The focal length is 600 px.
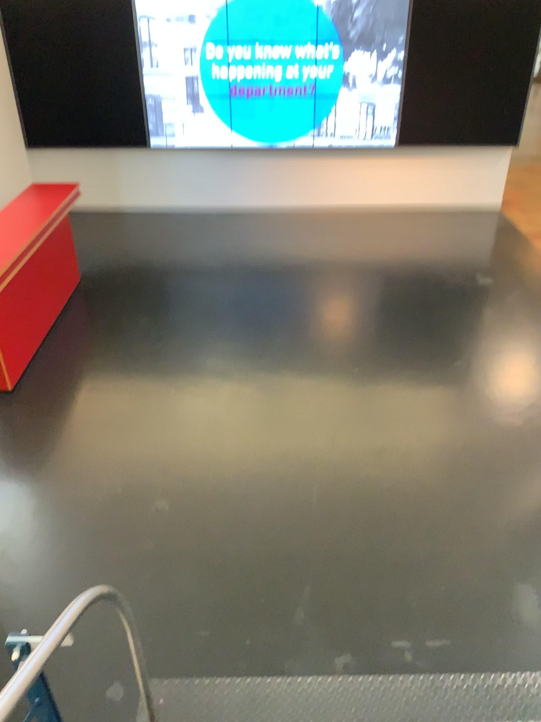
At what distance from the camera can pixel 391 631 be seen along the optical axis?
9.62 feet

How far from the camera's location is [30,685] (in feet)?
5.09

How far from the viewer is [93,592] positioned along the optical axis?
5.59ft

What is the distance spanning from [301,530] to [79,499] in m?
1.38

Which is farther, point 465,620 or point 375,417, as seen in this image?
point 375,417

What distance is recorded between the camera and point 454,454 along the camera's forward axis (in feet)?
13.3

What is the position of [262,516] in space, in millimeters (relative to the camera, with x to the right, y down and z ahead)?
(-44, 974, 3586)

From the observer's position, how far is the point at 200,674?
104 inches

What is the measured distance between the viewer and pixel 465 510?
3.62 m

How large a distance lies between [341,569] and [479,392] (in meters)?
2.08

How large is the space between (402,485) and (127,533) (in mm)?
1717

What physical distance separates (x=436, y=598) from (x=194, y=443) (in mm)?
1853

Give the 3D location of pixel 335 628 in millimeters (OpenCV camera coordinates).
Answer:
(324, 1354, 2945)

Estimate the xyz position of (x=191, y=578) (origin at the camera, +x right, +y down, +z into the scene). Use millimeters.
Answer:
(-414, 1198, 3195)

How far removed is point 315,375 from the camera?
4.92 metres

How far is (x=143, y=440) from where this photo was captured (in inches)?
164

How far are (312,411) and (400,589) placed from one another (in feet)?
5.23

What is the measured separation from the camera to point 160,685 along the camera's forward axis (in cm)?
254

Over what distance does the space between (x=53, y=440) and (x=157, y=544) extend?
1.24 m
